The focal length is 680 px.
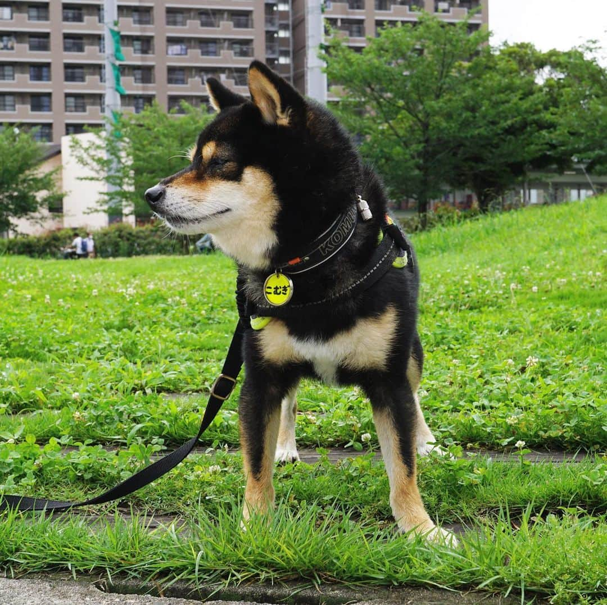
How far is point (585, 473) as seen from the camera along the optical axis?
2.87 meters

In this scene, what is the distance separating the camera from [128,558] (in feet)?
7.49

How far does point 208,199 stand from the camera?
269cm

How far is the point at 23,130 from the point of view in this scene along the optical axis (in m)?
47.0

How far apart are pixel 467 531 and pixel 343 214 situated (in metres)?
1.29

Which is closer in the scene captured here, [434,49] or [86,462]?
[86,462]

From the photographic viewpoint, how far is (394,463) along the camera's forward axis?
270 cm

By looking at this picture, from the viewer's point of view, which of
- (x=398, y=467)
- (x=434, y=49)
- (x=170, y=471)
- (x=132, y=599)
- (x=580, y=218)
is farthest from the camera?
(x=434, y=49)

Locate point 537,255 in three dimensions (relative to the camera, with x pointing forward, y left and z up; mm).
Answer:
(10117, -3466, 692)

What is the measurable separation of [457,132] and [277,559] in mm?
23487

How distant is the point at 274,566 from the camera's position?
2219mm

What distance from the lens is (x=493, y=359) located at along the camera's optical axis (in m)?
5.25

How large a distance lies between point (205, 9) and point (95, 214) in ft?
96.7

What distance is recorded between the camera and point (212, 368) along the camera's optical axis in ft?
18.0

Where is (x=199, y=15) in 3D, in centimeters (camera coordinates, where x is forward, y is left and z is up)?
(6856, 1049, 2889)

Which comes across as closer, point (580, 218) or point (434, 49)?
point (580, 218)

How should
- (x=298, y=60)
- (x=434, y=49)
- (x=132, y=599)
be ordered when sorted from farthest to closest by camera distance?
(x=298, y=60)
(x=434, y=49)
(x=132, y=599)

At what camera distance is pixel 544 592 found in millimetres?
2053

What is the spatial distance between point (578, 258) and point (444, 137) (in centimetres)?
1615

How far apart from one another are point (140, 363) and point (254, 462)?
2977 millimetres

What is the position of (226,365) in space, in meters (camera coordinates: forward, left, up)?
(3.21, 0.36, -0.30)

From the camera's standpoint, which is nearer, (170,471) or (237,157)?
(237,157)

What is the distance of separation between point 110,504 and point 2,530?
552 millimetres
